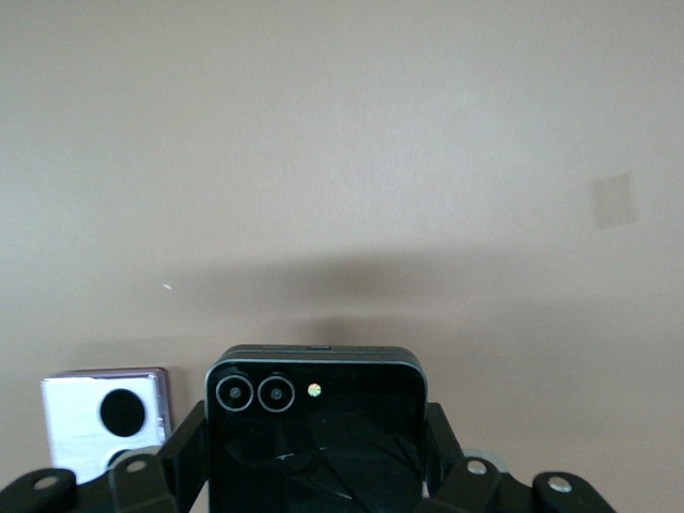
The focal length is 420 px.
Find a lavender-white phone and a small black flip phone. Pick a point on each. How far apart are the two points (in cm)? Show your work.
Lavender-white phone: pixel (108, 420), depth ≈ 26.1 cm
Small black flip phone: pixel (315, 429), depth ≈ 13.1 cm
Difference across the image ≈ 14.9 cm
Depth difference = 26.1 − 13.1 = 13.0 cm
Straight-line distance = √(difference across the image² + depth difference²) = √(14.9² + 13.0²) = 19.8 cm
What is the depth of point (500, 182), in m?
0.245
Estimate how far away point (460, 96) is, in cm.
24.2
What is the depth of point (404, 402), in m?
0.131
